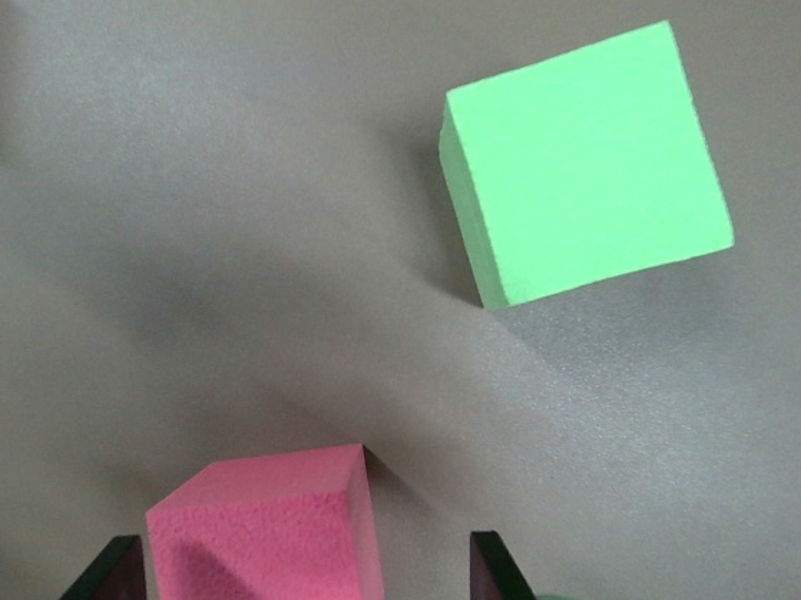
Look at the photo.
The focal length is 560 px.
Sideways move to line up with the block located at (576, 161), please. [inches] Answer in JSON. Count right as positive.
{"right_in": 2.8}
